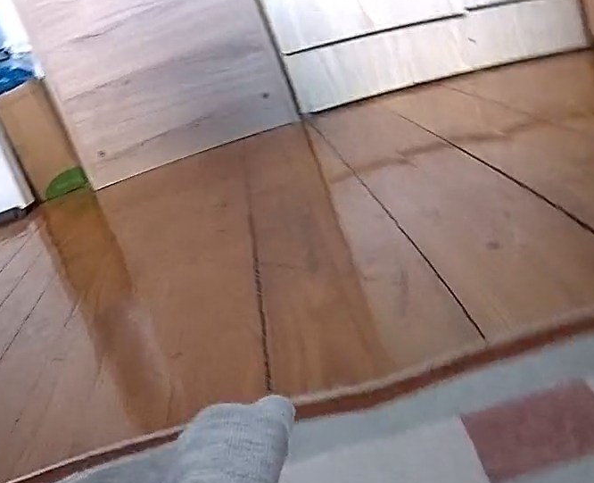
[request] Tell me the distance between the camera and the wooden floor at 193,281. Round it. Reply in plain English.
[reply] In this image, the depth of the wooden floor at 193,281 is roughly 65 centimetres.
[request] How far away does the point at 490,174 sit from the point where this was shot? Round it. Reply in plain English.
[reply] The point at 490,174 sits 69 centimetres from the camera.
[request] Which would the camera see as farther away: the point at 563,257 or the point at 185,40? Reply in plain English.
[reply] Of the pair the point at 563,257 and the point at 185,40, the one farther out is the point at 185,40.
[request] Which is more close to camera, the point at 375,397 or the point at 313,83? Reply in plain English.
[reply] Between the point at 375,397 and the point at 313,83, the lens is nearest to the point at 375,397.
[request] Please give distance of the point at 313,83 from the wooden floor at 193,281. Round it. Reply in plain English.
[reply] Between the point at 313,83 and the wooden floor at 193,281, the distance is 74 centimetres.
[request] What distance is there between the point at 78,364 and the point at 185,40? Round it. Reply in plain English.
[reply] As the crow flies, the point at 78,364 to the point at 185,40 is 85 centimetres.
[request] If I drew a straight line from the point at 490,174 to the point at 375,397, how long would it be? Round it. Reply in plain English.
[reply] Straight-line distance, the point at 490,174 to the point at 375,397: 40 centimetres.
